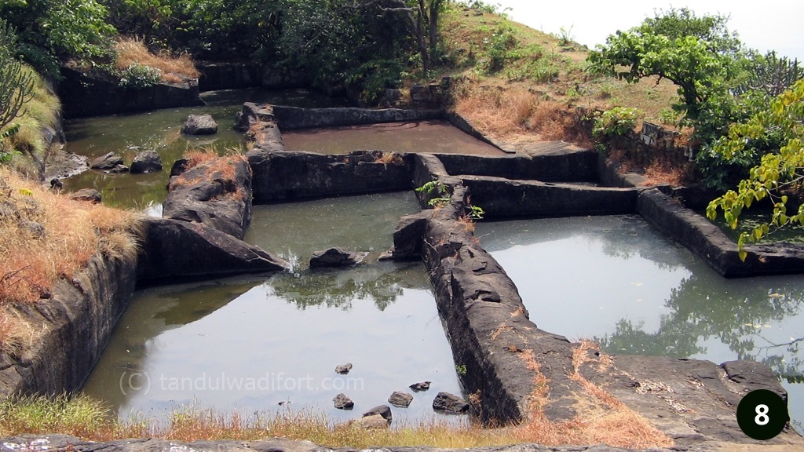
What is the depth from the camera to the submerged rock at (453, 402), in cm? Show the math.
Edges: (433, 400), (469, 408)
Real span parallel to the image plane ≈ 35.4 cm
Apparent span = √((469 − 433)² + (408 − 400)²) = 37 px
Focal length ≈ 800 px
Depth = focal length × real span ÷ apparent span = 800 × 35.4 ÷ 37 = 765.4 cm
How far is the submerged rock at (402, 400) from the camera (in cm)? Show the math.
Edges: (387, 399), (413, 399)
Real span parallel to the image plane ≈ 24.8 cm
Apparent span = 413 − 387 = 26 px
Depth = focal length × real span ÷ apparent span = 800 × 24.8 ÷ 26 = 763.1 cm
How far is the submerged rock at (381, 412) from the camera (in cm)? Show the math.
Edges: (363, 414), (391, 421)
Real span parallel to the image plane ≈ 27.0 cm
Apparent span = √((391 − 363)² + (421 − 414)²) = 29 px
Depth = focal length × real span ÷ apparent span = 800 × 27.0 ÷ 29 = 744.8 cm
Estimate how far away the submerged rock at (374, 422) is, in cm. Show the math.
Edges: (355, 422), (389, 421)
Real span parallel to the image plane ≈ 29.4 cm
Apparent span = √((389 − 355)² + (422 − 421)²) = 34 px
Depth = focal length × real span ÷ apparent span = 800 × 29.4 ÷ 34 = 691.8 cm
